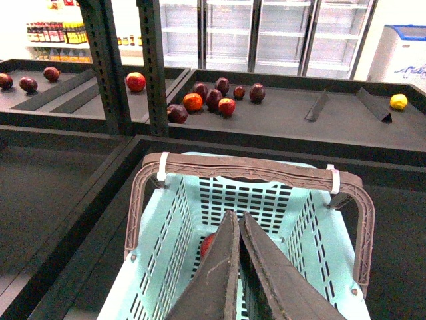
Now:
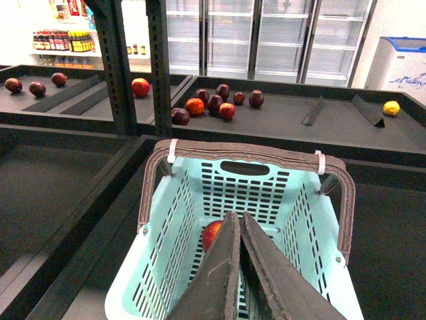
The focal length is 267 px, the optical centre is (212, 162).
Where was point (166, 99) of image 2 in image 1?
[160, 96]
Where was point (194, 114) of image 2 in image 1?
[192, 110]
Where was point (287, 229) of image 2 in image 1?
[292, 241]
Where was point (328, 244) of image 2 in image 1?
[341, 270]
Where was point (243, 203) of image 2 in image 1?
[244, 211]
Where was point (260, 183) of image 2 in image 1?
[263, 190]
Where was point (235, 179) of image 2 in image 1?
[236, 187]
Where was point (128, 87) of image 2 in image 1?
[120, 84]
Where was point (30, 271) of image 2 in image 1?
[10, 295]
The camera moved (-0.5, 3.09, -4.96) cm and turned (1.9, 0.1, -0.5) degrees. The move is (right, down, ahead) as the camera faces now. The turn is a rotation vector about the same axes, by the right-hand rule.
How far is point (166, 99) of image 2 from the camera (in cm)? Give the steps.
In image 1: (160, 96)
Lens distortion: small
Corrected for the turn = (160, 96) rotated by (-1.9, -0.1, 0.5) degrees = (160, 105)
Parallax in x = 160 - 166 = -6 px, too small to triangulate
Estimated depth ≈ 83.6 cm
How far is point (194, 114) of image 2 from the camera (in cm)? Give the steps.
In image 1: (192, 110)
Lens distortion: small
Corrected for the turn = (192, 110) rotated by (-1.9, -0.1, 0.5) degrees = (192, 119)
Parallax in y = 119 - 114 = 5 px, too small to triangulate
Estimated depth ≈ 124.4 cm
